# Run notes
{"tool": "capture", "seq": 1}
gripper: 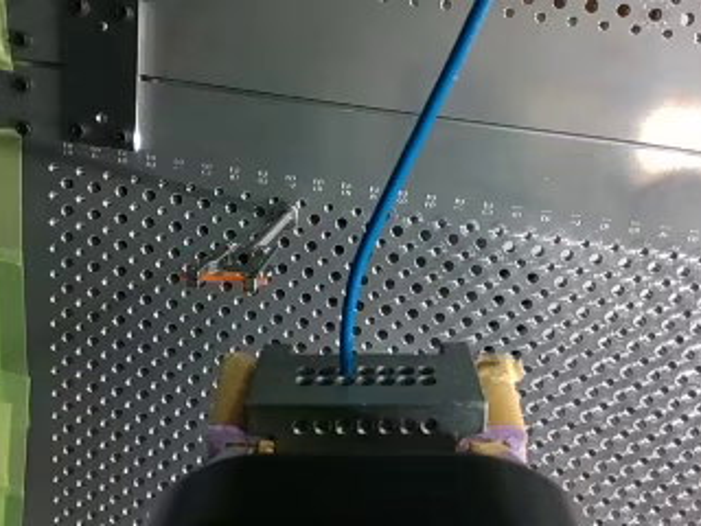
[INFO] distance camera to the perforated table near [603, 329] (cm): 47.3
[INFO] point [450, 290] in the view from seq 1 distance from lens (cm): 47.6
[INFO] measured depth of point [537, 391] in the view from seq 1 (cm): 49.1
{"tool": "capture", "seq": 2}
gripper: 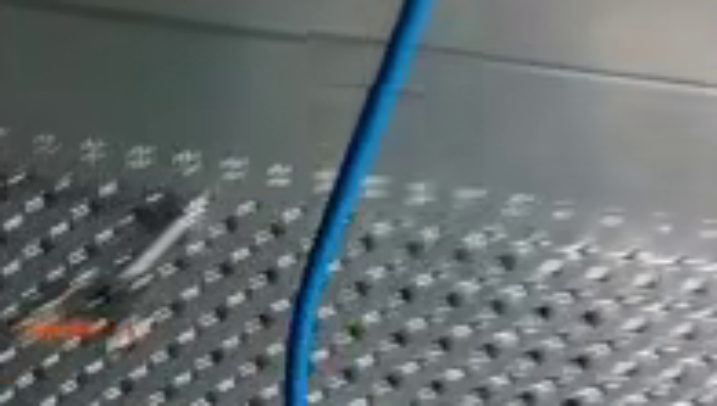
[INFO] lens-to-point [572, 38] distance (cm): 44.8
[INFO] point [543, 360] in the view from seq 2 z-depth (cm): 47.5
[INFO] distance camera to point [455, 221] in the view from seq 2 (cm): 46.5
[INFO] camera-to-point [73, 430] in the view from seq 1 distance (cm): 53.6
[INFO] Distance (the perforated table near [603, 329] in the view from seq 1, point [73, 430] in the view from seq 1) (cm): 42.1
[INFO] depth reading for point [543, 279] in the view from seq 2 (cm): 46.8
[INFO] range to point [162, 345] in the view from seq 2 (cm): 48.1
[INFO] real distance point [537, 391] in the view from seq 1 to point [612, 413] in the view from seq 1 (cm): 5.8
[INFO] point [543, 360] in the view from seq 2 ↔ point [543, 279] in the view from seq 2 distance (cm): 3.6
